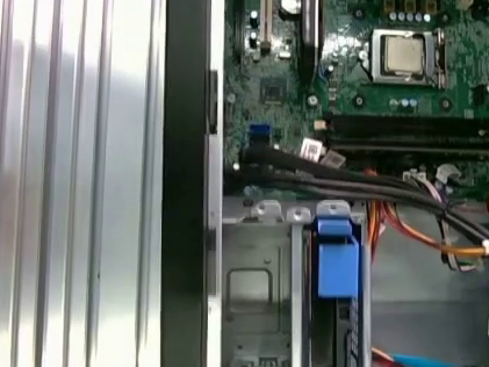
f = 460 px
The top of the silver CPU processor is 22 mm above the table.
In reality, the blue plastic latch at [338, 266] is 21 mm wide.
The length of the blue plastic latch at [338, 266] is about 40 mm.
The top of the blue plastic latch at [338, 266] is 160 mm above the table.
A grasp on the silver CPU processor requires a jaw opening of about 62 mm.
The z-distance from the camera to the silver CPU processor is 380 mm.
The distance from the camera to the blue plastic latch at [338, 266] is 233 mm.
